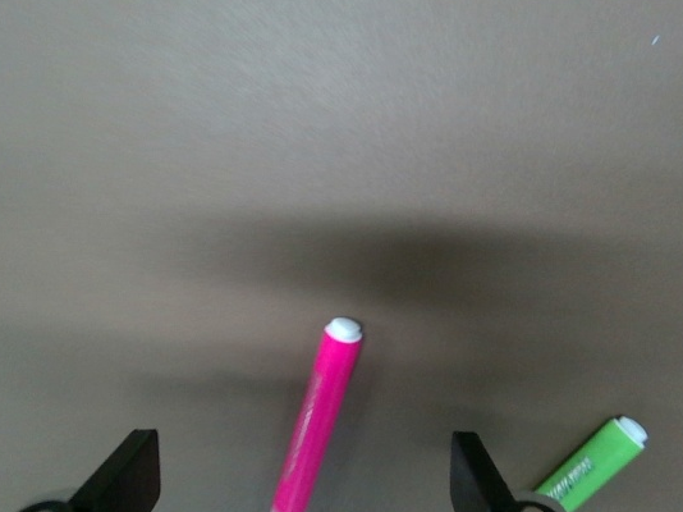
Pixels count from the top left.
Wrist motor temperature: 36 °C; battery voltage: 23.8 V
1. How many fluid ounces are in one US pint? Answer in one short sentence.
There are 16 fluid ounces in one US pint.
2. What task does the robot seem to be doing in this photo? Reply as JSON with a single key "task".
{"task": "reaching to pick up a marker"}
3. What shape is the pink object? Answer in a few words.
A long, thin cylinder
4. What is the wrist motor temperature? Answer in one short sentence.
The wrist motor temperature is 36 °C.
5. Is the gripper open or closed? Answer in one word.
Open
6. How far is the pink marker at pixel 311,432 from my fingertips, in m? Reply in plain English.
About 0.050 m straight-line.
